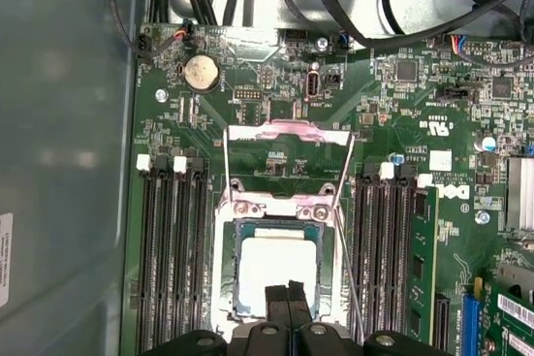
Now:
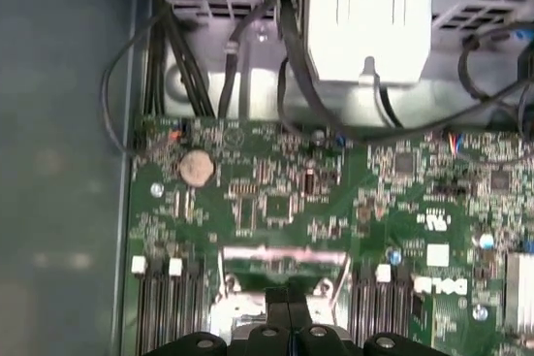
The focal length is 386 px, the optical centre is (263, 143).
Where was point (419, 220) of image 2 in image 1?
[421, 126]
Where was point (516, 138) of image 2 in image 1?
[517, 45]
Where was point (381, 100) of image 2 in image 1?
[384, 12]
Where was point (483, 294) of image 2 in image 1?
[485, 199]
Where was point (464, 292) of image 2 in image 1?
[467, 197]
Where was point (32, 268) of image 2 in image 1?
[40, 117]
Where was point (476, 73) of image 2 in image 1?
out of view
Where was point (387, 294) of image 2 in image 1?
[390, 197]
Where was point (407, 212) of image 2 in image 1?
[410, 118]
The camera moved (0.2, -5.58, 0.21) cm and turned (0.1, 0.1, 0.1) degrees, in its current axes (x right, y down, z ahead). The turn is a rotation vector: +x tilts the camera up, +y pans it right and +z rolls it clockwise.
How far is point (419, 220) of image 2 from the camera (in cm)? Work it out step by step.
In image 1: (421, 126)
Lens distortion: small
Corrected for the turn = (421, 126) rotated by (-0.1, -0.1, -0.1) degrees = (420, 126)
Shift in y = 126 - 220 = -94 px
Pixels from centre = 126 - 143 = -17 px
Depth = (focal length * move down - pixels from centre * move ahead) / shift = (386 * (-5.58) - (-17) * 0.21) / (-94) = (-2153.88 - (-3.57)) / (-94) = -2150.31 / (-94) = 22.9 cm
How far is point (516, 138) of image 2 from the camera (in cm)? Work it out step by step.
In image 1: (517, 45)
Lens distortion: small
Corrected for the turn = (517, 45) rotated by (-0.1, -0.1, -0.1) degrees = (516, 45)
Shift in y = 45 - 138 = -93 px
Pixels from centre = 45 - 143 = -98 px
Depth = (focal length * move down - pixels from centre * move ahead) / shift = (386 * (-5.58) - (-98) * 0.21) / (-93) = (-2153.88 - (-20.58)) / (-93) = -2133.3 / (-93) = 22.9 cm
